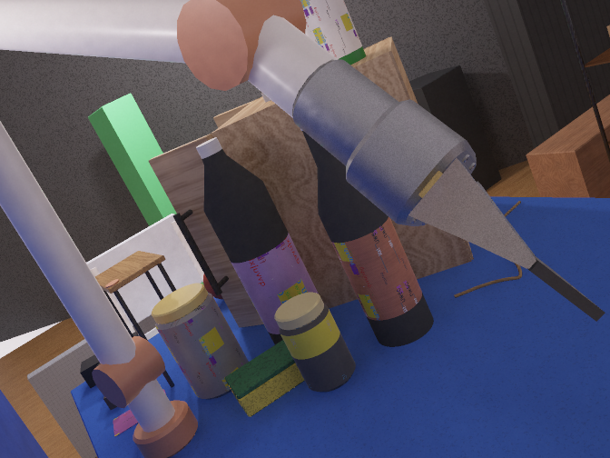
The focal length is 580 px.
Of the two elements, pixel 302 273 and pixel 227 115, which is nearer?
pixel 302 273

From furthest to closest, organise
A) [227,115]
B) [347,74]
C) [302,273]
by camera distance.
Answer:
[227,115]
[302,273]
[347,74]

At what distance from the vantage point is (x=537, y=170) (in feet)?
7.484

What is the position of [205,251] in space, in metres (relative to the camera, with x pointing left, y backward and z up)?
(0.157, -0.917, -0.035)

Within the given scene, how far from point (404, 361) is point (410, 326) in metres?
0.044

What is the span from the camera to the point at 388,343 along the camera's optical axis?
0.722 metres

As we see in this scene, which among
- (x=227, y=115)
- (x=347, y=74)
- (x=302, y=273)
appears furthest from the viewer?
(x=227, y=115)

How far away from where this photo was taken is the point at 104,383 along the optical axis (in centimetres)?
68.9

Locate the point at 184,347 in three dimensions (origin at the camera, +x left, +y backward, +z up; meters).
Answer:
(0.158, -0.762, -0.156)

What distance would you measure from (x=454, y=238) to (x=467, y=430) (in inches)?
13.29

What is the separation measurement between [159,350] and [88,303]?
1.307 ft

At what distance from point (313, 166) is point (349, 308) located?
217 mm

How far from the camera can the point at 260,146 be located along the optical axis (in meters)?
0.814

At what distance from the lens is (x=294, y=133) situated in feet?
2.625

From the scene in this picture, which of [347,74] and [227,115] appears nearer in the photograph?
[347,74]

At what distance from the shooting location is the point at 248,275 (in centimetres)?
76.8

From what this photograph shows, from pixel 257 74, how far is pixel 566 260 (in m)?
0.526

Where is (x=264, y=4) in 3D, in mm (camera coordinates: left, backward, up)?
(25, -366, 141)

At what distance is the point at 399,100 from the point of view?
765 mm

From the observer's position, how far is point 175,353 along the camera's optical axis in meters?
0.775

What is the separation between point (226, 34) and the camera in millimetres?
355

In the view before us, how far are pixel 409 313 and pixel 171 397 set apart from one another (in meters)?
0.385
